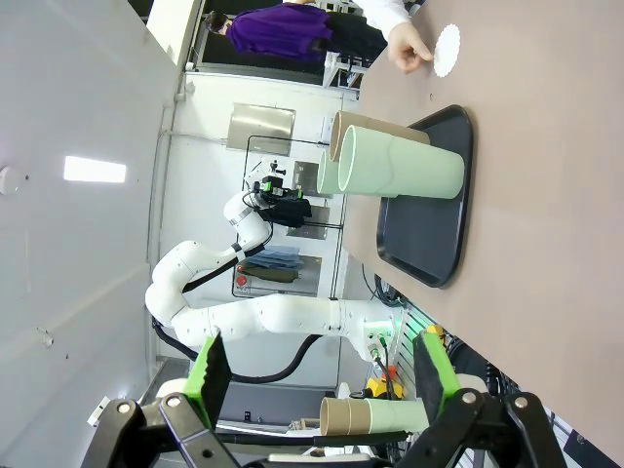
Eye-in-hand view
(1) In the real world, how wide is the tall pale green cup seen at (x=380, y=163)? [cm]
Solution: Something like 7 centimeters.
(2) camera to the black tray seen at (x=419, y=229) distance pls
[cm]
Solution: Estimated at 57 centimeters.
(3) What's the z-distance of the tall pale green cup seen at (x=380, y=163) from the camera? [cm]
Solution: The depth is 42 centimeters.
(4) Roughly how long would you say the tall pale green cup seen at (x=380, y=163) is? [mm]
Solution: 172 millimeters, roughly.
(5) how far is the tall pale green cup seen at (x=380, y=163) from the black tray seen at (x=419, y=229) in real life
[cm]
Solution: The distance is about 19 centimeters.
